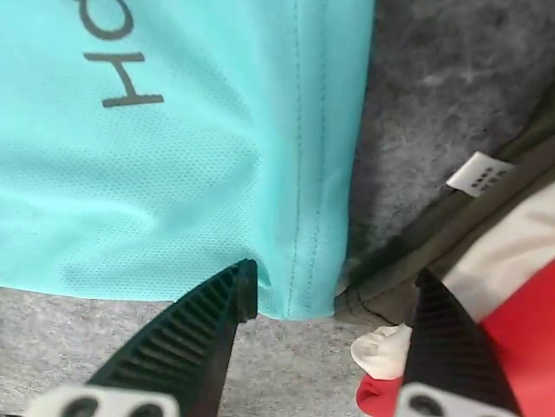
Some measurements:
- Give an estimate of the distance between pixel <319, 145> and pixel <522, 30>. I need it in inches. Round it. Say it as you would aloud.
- Two inches.
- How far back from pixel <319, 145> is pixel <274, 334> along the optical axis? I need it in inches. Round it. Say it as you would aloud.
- Three inches.
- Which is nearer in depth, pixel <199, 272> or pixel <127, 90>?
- Pixel <127, 90>.
